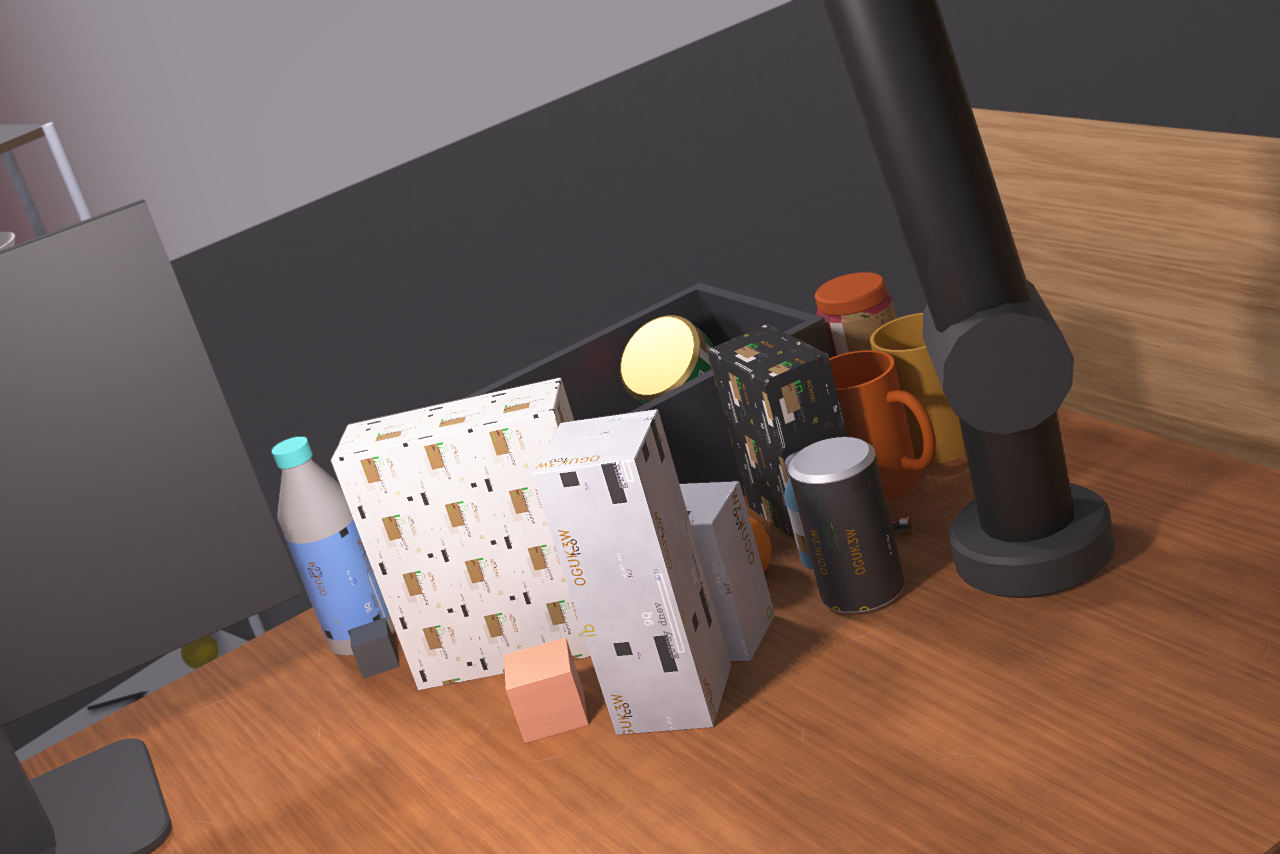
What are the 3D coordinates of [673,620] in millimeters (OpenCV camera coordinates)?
(23, 133, 1170)

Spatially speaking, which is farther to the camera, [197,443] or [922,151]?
[197,443]

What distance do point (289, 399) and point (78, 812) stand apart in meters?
3.006

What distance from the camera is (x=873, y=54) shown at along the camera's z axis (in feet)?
3.625

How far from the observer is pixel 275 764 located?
1.314m

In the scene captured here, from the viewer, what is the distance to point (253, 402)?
14.127ft

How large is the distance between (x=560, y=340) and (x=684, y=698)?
2969 millimetres

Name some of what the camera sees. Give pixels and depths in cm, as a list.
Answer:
- can (847,525): 125.2 cm

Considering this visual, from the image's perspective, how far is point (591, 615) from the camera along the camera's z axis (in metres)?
1.183

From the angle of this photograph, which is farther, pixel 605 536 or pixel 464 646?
pixel 464 646

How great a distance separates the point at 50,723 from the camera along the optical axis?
306.8 centimetres

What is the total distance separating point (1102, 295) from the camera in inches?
66.05

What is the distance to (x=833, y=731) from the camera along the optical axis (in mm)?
1165

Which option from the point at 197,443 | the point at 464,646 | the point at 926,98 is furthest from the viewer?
the point at 464,646

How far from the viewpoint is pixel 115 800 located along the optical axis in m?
1.308

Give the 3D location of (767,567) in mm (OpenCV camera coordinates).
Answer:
(104, 115, 1387)

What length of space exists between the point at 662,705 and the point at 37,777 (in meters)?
0.535

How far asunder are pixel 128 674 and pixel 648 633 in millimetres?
2222
